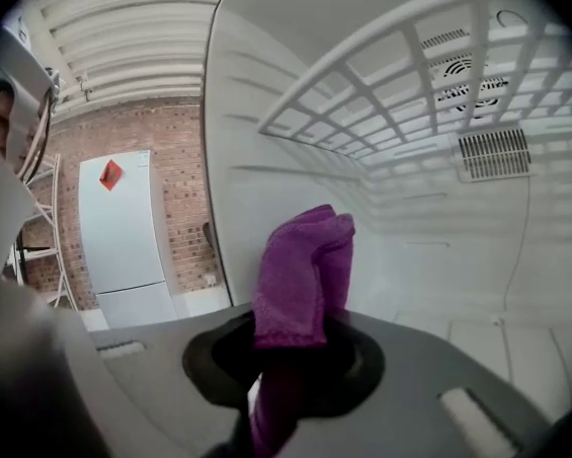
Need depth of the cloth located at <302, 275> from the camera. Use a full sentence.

The photo places the cloth located at <302, 275> at a depth of 8.7 cm.

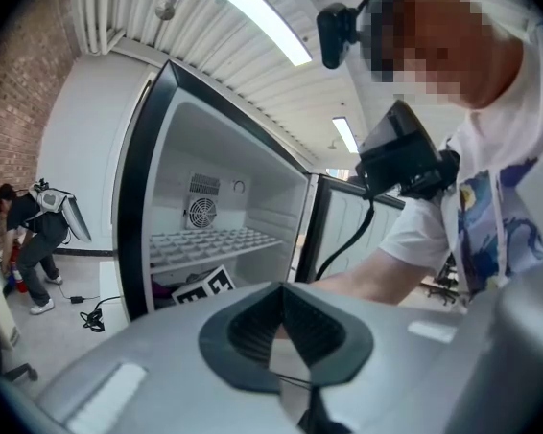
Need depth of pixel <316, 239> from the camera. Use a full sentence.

The photo places pixel <316, 239> at a depth of 37.4 cm.

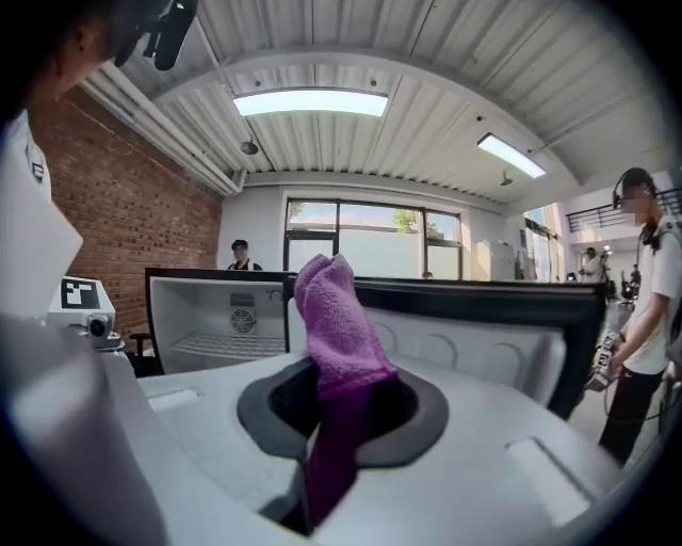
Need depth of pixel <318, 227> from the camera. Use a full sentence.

The photo places pixel <318, 227> at a depth of 268.1 cm.

